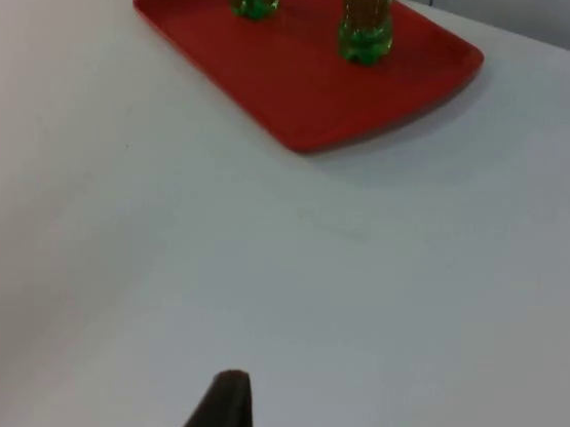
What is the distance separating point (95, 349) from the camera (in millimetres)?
444

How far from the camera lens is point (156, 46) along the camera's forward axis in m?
0.720

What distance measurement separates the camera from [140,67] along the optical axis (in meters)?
0.692

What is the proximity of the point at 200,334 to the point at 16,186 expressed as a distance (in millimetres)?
238

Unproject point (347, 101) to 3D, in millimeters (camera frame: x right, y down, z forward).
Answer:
(63, -113, 636)

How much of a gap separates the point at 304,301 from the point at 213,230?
105mm

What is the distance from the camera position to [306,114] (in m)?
0.622

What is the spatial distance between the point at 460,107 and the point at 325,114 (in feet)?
0.449

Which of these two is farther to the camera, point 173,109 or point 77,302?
point 173,109

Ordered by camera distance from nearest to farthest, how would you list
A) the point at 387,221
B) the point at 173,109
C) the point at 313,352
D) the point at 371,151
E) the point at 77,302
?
the point at 313,352 < the point at 77,302 < the point at 387,221 < the point at 371,151 < the point at 173,109

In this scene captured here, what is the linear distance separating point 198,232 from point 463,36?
0.405 metres

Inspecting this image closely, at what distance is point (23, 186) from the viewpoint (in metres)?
0.563

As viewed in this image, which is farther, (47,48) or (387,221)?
(47,48)

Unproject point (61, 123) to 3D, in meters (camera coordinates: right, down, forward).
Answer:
(-0.221, -0.088, 0.625)

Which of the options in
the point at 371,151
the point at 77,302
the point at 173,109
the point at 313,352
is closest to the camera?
the point at 313,352

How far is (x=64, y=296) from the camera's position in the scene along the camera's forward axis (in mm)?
478

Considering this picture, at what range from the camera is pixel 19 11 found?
0.779 m

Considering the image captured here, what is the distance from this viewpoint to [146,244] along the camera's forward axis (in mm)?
513

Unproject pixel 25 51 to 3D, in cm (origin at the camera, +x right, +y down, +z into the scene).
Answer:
(-29.1, -18.1, 71.5)

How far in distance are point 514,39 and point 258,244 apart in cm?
41.2

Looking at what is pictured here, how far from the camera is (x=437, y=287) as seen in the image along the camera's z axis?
1.571 feet

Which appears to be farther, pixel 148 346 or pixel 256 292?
pixel 256 292

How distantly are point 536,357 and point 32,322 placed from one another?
1.189ft
